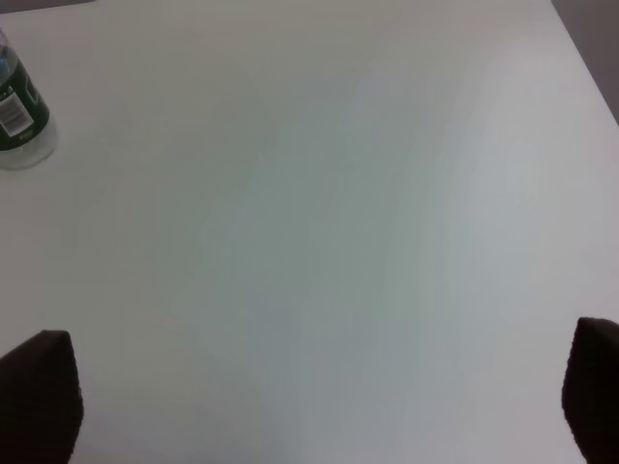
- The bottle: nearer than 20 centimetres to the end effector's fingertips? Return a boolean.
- false
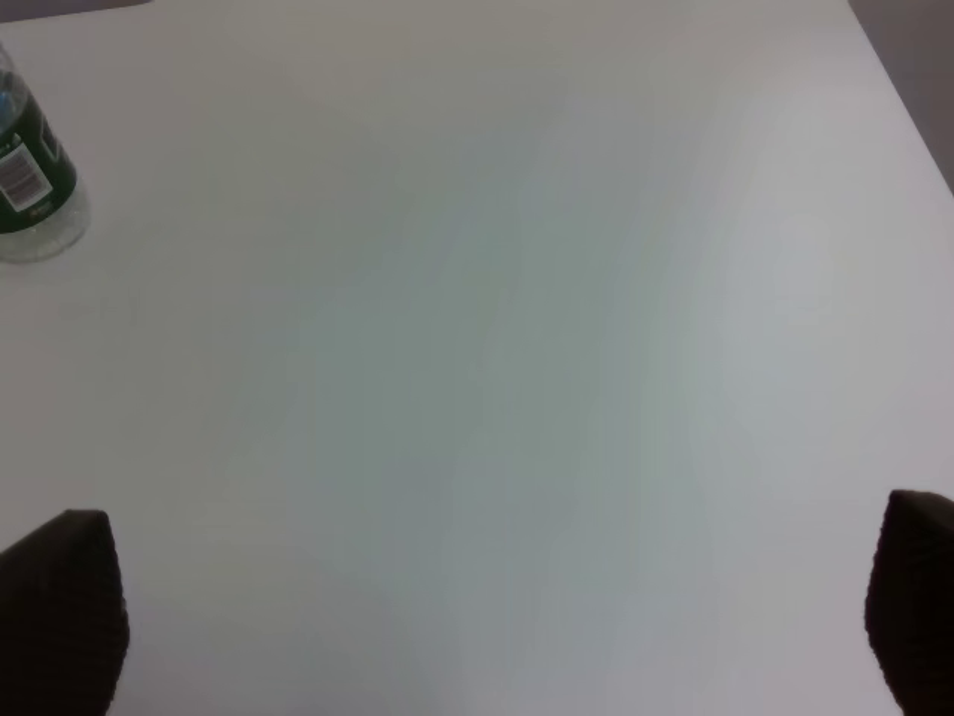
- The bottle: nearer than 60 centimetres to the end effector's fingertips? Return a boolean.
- true
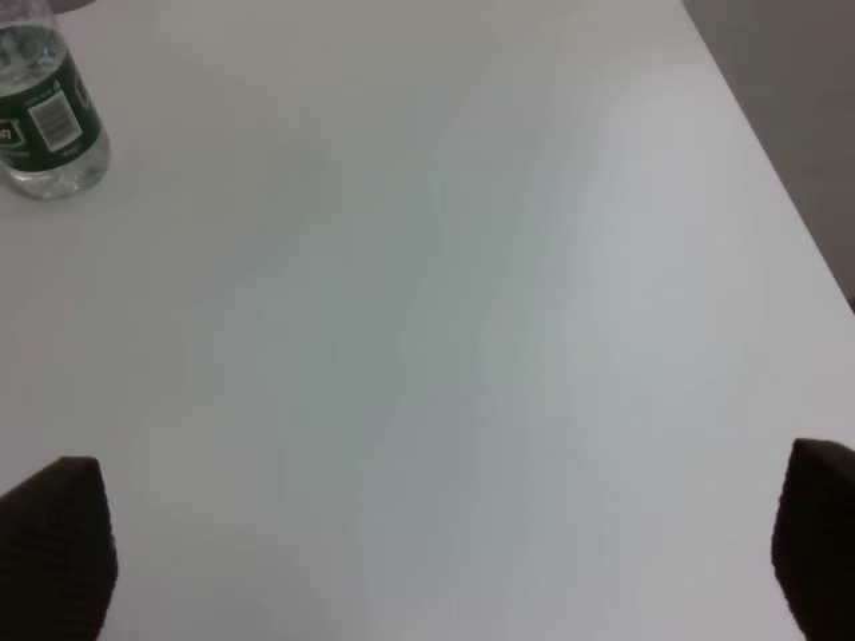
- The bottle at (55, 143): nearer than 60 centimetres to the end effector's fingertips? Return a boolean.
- true
